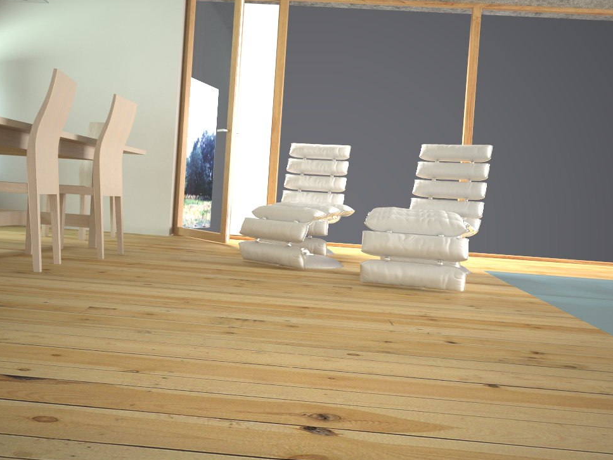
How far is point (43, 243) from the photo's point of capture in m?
4.15

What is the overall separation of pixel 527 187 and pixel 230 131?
2.90m

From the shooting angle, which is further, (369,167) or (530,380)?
(369,167)

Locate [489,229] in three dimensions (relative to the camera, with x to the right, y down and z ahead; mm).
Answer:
(1792, -7, 5480)

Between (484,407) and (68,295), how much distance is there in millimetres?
1687

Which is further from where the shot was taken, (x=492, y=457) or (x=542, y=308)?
(x=542, y=308)

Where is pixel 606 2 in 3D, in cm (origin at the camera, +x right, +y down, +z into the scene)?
(278, -210, 510)

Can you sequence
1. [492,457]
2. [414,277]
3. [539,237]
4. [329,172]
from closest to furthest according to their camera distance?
[492,457], [414,277], [329,172], [539,237]

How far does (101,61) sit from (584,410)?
5.37 m

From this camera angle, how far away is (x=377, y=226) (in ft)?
10.3

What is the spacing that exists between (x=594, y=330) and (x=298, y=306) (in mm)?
1204

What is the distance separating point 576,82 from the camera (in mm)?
5354

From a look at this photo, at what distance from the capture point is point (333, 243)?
5.57m

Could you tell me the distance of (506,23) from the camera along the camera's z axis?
5369mm

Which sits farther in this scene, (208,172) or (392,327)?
(208,172)

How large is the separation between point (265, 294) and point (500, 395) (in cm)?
139

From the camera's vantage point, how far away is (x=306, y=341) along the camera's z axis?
1814 millimetres

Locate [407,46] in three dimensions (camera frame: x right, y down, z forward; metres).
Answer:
(0.99, -1.80, 5.44)

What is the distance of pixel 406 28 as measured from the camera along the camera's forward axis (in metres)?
5.43

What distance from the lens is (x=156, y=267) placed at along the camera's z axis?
327 centimetres

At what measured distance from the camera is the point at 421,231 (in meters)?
3.11

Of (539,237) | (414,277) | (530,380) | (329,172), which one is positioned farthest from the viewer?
(539,237)

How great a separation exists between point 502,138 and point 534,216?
814 mm
